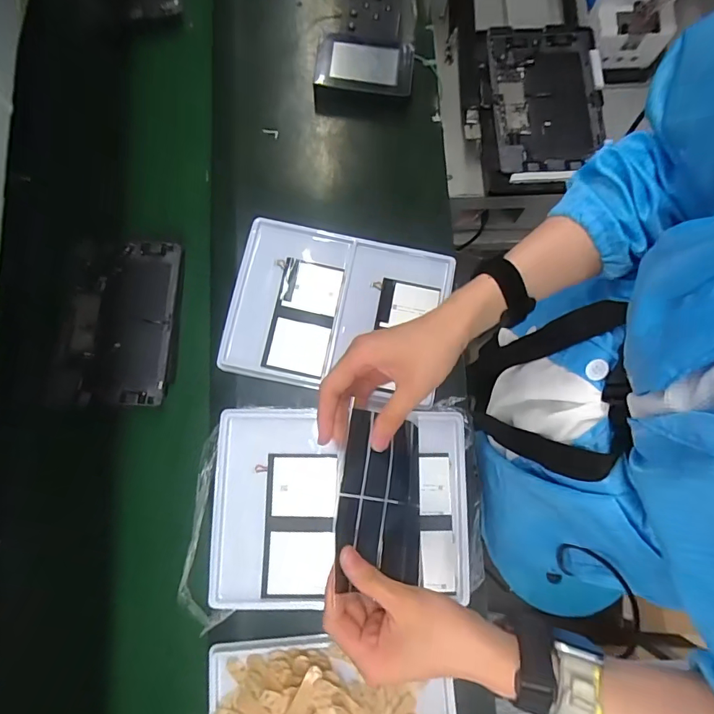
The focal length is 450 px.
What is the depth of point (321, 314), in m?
0.67
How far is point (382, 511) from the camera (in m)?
0.37
